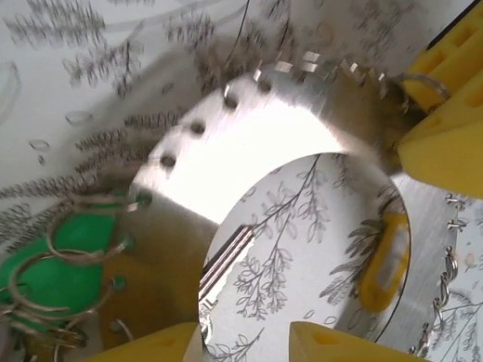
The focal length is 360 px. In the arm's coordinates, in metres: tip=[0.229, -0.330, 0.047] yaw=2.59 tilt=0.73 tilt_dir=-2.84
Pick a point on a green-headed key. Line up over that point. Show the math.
Green-headed key: pixel (41, 279)
Spot straight below the gripper: (198, 315)
Gap right in the image: about -0.047 m
Gap up in the image: about 0.015 m
Image right, in the arm's axes = (cos(yaw), sin(yaw)) = (cos(2.59), sin(2.59)) = (-0.852, 0.524)
Image up, in the arm's axes = (-sin(yaw), cos(yaw)) = (-0.524, -0.852)
Move = gap right * image right + gap up * image up = -0.047 * (-0.852, 0.524) + 0.015 * (-0.524, -0.852) = (0.032, -0.037) m
New position = tip + move = (0.229, -0.330) + (0.032, -0.037) = (0.261, -0.367) m
Distance to move = sqrt(0.032^2 + (-0.037)^2) = 0.049 m
Lined up already (within 0.02 m)? 0.049 >= 0.02, so no
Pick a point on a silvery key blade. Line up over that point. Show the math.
Silvery key blade: pixel (222, 261)
Spot straight below the gripper: (198, 315)
Gap right in the image: about 0.009 m
Gap up in the image: about 0.017 m
Image right, in the arm's axes = (cos(yaw), sin(yaw)) = (cos(2.59), sin(2.59)) = (-0.852, 0.524)
Image up, in the arm's axes = (-sin(yaw), cos(yaw)) = (-0.524, -0.852)
Move = gap right * image right + gap up * image up = 0.009 * (-0.852, 0.524) + 0.017 * (-0.524, -0.852) = (-0.017, -0.010) m
New position = tip + move = (0.229, -0.330) + (-0.017, -0.010) = (0.212, -0.340) m
Distance to move = sqrt((-0.017)^2 + (-0.010)^2) = 0.01972 m
Lined up already (within 0.02 m)? 0.01972 < 0.02, so yes
